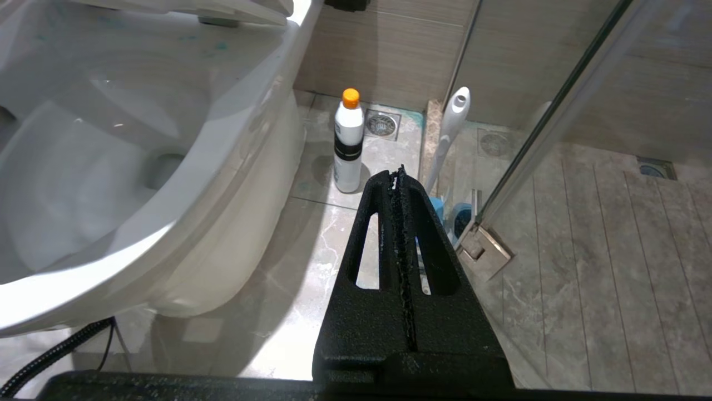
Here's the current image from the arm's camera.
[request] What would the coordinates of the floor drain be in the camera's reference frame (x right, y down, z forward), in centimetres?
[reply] 7.0, -21.5, 96.8
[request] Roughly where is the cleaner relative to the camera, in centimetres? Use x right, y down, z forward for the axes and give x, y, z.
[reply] -1.1, -16.4, 67.1
